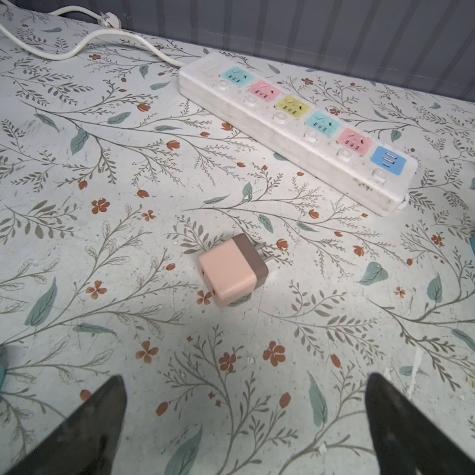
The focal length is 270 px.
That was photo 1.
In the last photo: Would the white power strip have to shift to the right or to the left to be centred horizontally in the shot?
left
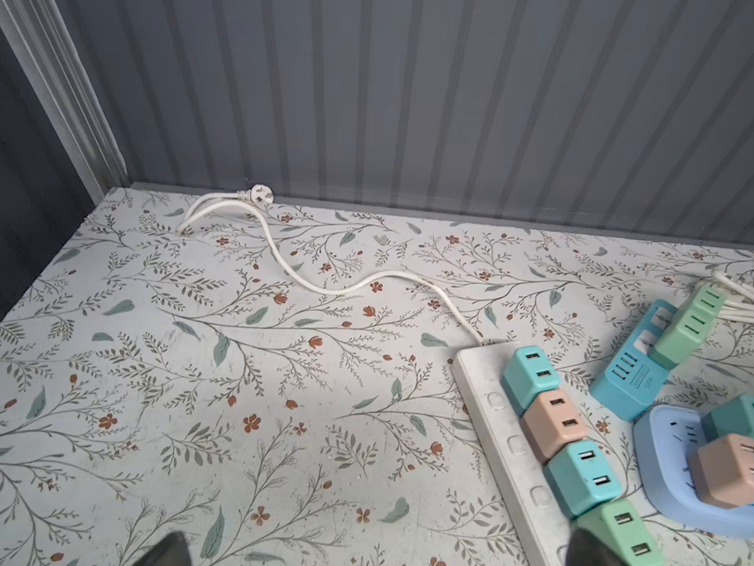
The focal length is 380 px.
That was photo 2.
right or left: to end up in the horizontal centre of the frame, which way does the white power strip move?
left
